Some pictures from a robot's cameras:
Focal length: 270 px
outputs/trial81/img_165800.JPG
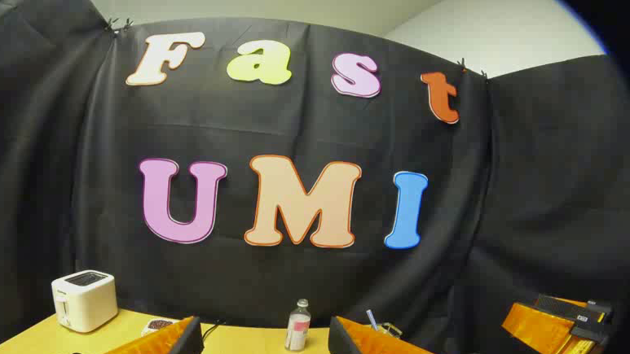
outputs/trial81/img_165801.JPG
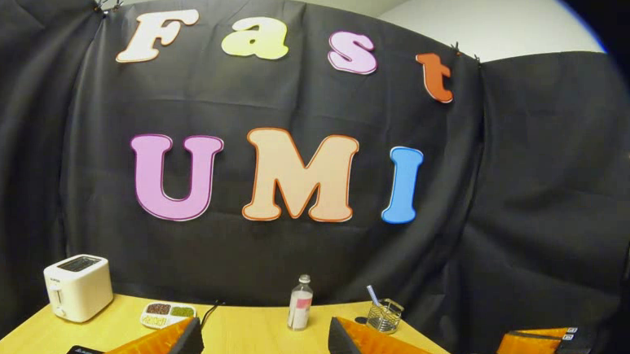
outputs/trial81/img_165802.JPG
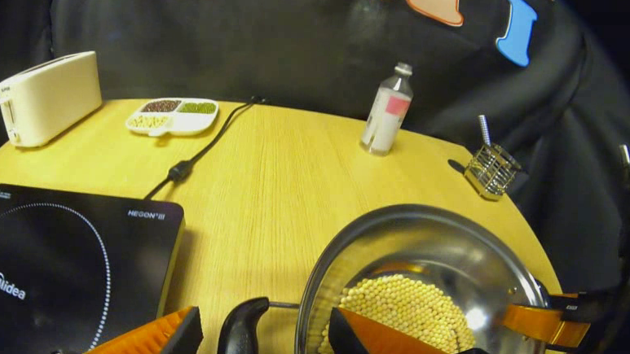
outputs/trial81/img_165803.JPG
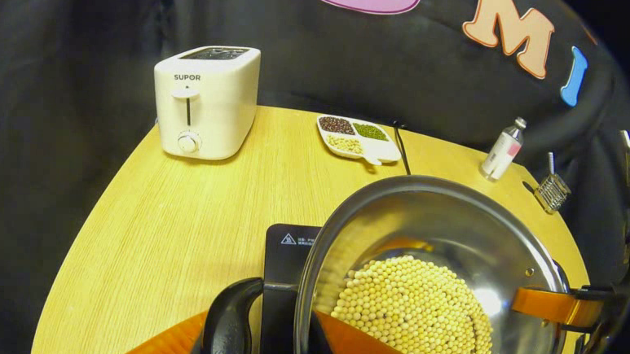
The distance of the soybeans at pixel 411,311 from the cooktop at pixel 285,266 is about 4.5 in.
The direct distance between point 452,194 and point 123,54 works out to 21.8 in.
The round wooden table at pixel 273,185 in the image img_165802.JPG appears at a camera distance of 12.7 in.
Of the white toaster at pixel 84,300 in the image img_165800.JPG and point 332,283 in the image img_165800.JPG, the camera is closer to the white toaster at pixel 84,300 in the image img_165800.JPG.
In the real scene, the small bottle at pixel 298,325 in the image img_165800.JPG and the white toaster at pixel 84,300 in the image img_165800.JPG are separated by 23.2 in, point to point.
